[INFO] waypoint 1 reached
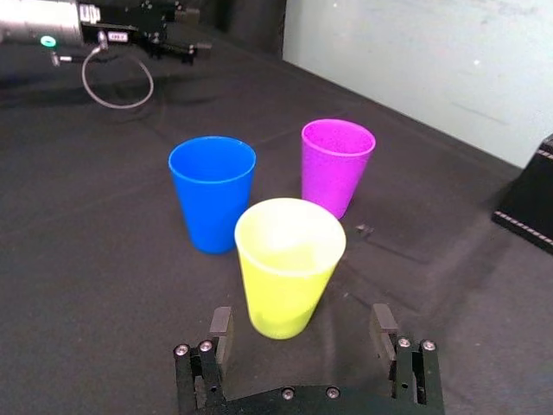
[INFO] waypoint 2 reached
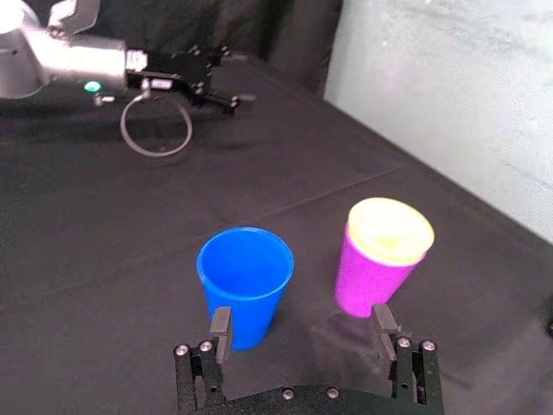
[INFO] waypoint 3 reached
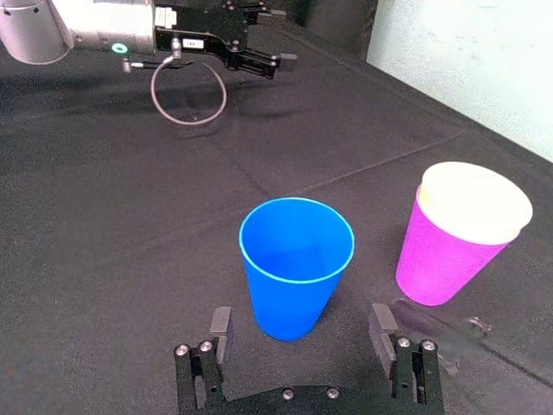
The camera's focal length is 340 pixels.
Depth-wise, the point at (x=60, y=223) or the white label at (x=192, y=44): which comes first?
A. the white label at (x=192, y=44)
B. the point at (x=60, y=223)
B.
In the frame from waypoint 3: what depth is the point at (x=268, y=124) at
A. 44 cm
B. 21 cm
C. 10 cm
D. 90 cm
A.
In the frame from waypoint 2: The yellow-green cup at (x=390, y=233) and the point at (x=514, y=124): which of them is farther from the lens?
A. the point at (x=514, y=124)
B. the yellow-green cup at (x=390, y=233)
A.
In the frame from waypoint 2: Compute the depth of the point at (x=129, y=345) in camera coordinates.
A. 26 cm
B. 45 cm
A.
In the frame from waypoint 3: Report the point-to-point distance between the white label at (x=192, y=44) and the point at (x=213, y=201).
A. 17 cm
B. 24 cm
A.
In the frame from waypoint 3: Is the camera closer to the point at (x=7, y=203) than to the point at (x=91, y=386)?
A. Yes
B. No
B.
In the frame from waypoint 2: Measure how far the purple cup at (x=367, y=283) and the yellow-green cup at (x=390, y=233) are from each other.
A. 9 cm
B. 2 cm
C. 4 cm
C.
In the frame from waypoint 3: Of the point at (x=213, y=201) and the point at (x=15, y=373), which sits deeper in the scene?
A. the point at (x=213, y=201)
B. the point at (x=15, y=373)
A.
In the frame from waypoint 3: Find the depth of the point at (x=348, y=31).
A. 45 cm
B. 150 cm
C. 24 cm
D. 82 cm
D.
